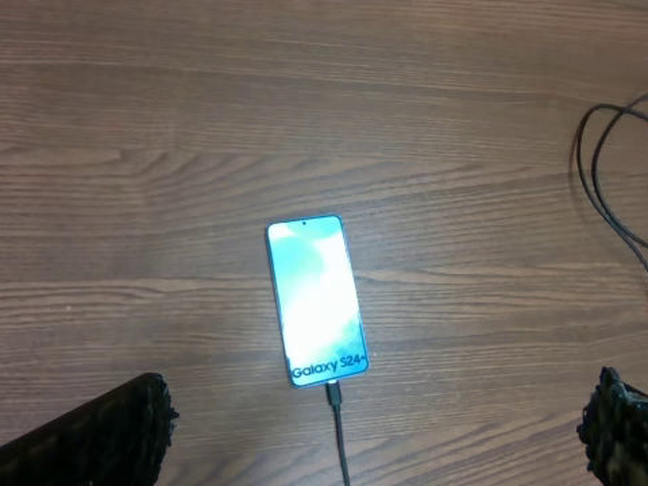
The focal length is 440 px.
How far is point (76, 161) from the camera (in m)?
0.40
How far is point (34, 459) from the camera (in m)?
0.06
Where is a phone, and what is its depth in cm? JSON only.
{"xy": [308, 249], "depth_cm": 42.9}
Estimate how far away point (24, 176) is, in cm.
38.4
